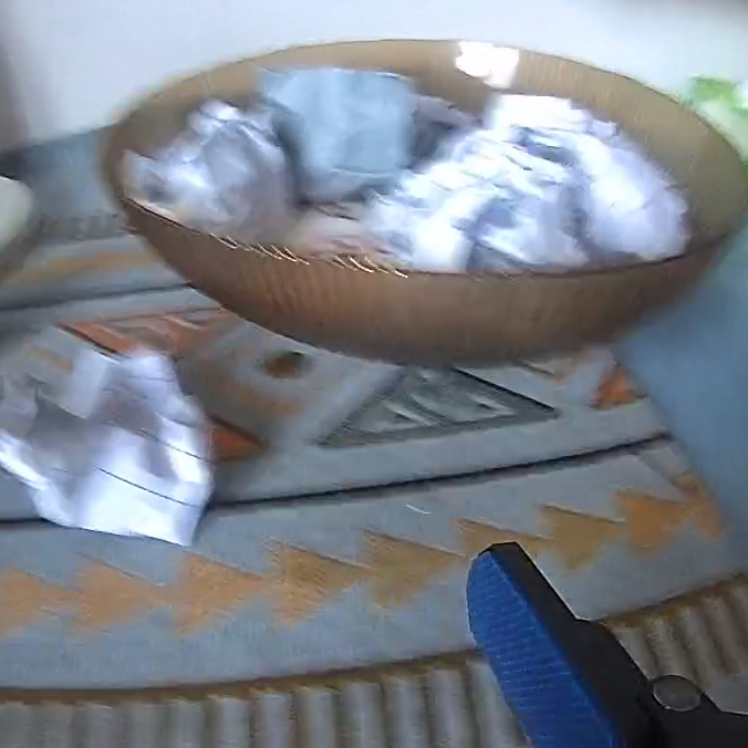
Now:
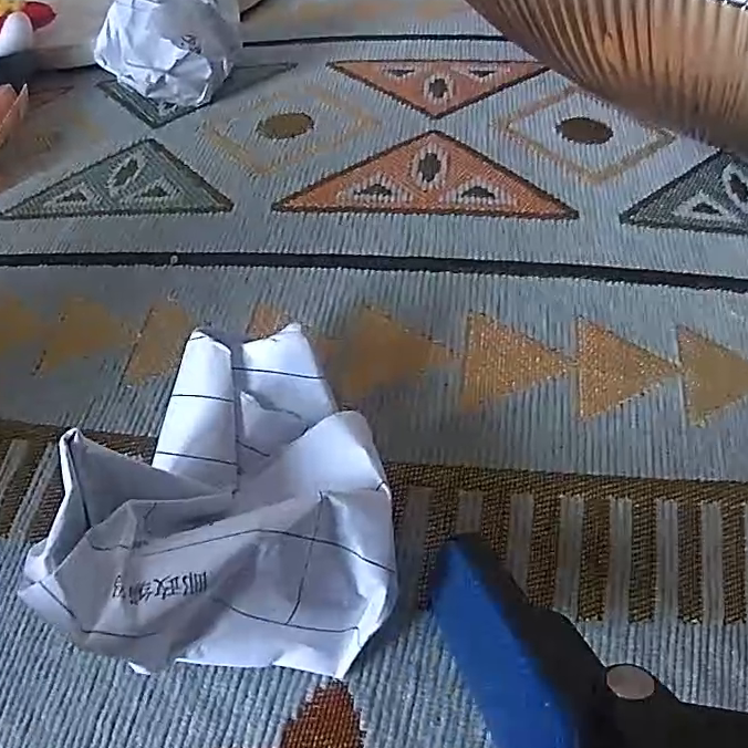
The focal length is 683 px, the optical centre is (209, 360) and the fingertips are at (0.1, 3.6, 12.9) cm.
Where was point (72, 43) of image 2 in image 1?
out of view
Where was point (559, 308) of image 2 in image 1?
[255, 537]
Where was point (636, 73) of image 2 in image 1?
[312, 329]
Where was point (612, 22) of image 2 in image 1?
[281, 297]
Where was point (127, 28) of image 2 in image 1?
out of view
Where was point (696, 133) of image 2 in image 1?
[382, 360]
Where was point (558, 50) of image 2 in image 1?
[246, 314]
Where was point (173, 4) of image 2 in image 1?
out of view
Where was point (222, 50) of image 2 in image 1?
out of view
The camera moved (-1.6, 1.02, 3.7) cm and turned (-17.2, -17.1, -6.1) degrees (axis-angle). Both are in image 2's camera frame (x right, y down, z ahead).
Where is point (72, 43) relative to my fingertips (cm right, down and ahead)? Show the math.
In image 1: out of view, so can't triangulate
Depth ≈ 27.4 cm
Right of the camera ≈ -6.1 cm
Down from the camera ≈ -14.0 cm
From the fingertips = (right, down, depth) - fingertips = (-6.1, -14.0, 27.4) - (0.1, 3.6, 12.9) = (-6.2, -17.6, 14.5) cm
Would closing now pinch that exact spot? no
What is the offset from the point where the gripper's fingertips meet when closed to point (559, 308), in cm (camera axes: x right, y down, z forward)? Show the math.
In image 1: (255, 537)
Lens distortion: too large to triangulate
Depth ≈ 14.7 cm
Right of the camera ≈ 8.3 cm
Down from the camera ≈ -1.2 cm
From the fingertips = (right, down, depth) - fingertips = (8.3, -1.2, 14.7) - (0.1, 3.6, 12.9) = (8.2, -4.8, 1.8) cm
Would closing now pinch that exact spot? no
